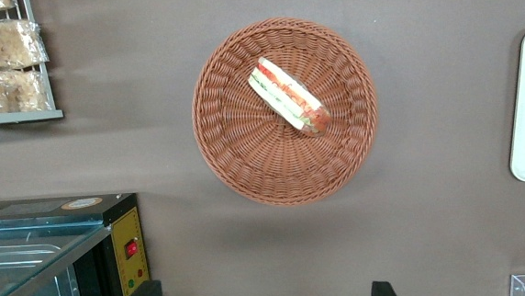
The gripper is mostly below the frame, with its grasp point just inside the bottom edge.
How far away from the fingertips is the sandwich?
The fingertips are 38.1 centimetres from the sandwich.
